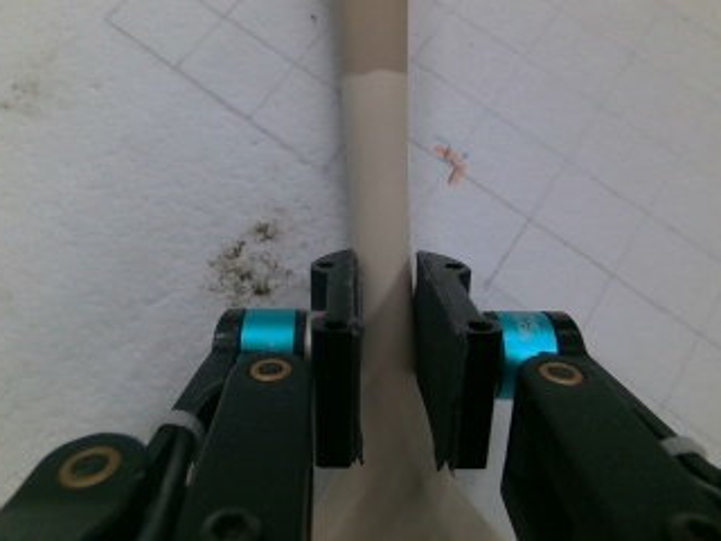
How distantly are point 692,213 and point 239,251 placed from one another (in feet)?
0.374

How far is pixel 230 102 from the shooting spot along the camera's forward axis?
12.3 cm

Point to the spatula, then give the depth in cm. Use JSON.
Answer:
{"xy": [372, 170], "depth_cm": 10.1}

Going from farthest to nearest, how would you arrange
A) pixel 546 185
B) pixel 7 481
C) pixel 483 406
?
pixel 546 185 → pixel 7 481 → pixel 483 406

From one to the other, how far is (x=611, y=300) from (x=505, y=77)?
6.4 cm

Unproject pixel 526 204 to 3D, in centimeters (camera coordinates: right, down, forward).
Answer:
(4.1, -1.7, 12.4)

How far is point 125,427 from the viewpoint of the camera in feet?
0.337

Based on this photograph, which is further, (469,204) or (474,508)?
(469,204)

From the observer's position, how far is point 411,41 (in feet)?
0.432

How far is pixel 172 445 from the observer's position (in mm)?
60

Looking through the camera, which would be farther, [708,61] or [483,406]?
[708,61]

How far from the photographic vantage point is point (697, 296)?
0.401ft

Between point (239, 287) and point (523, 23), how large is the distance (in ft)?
0.345

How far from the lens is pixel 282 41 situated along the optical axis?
12.8cm

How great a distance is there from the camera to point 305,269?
0.114 m

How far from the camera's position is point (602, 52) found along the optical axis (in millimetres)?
136

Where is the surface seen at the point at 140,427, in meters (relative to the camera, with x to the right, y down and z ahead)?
(-0.047, 0.034, 0.103)

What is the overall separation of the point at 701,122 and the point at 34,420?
17.9cm
